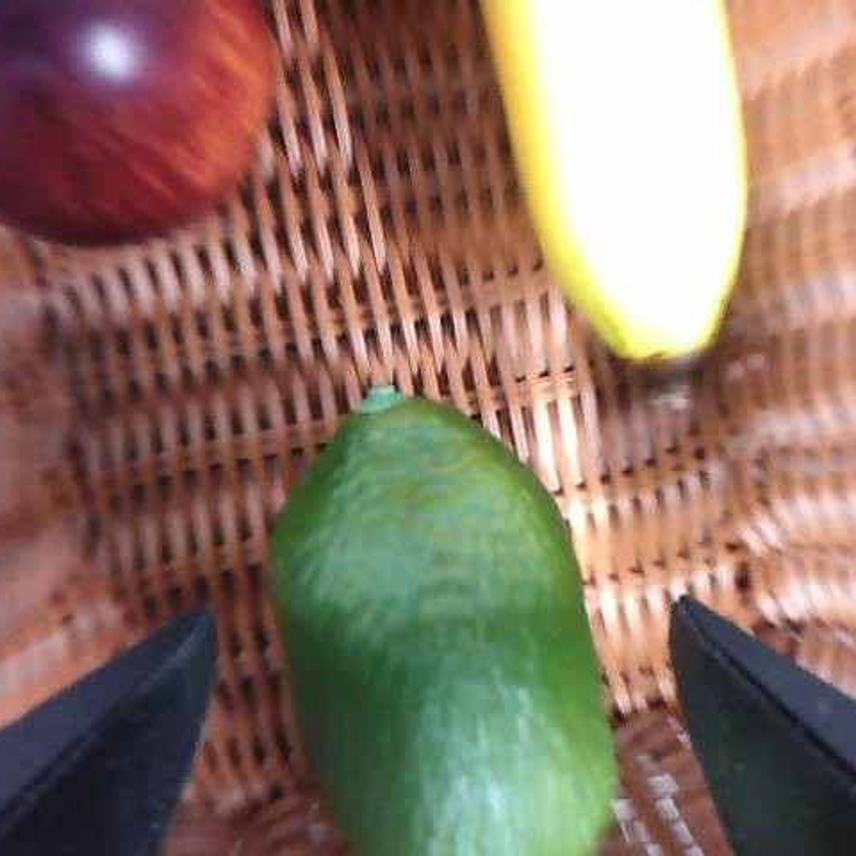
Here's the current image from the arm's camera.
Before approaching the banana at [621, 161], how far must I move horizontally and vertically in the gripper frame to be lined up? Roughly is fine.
3 cm right, 7 cm up.

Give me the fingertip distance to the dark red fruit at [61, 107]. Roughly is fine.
About 9 cm.

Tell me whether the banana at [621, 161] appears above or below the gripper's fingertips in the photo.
Above.

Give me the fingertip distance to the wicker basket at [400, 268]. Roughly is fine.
About 8 cm.

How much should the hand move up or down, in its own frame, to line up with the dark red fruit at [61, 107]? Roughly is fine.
7 cm up.

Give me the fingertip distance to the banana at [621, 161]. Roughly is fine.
About 8 cm.

